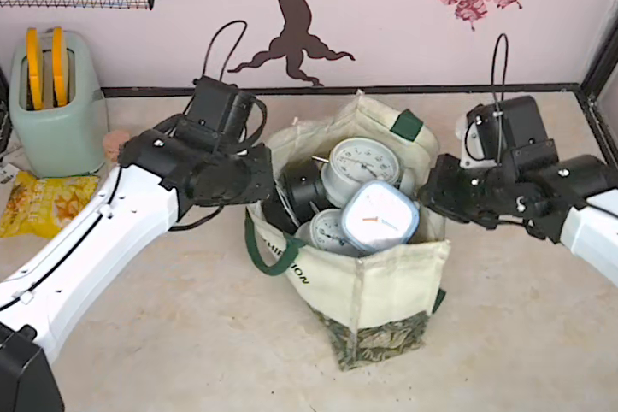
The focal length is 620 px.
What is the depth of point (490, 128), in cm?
65.9
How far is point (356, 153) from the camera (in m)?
0.925
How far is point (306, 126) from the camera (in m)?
0.874
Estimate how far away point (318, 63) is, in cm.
122.5
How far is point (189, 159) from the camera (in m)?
0.580
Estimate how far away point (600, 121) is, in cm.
124.9
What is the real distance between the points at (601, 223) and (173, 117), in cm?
41.9
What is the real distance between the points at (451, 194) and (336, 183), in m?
0.188
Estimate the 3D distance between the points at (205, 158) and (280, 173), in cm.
34.8
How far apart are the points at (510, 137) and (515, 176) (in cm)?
4.3
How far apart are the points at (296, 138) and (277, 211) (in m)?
0.109
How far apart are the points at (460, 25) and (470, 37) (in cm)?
4.3
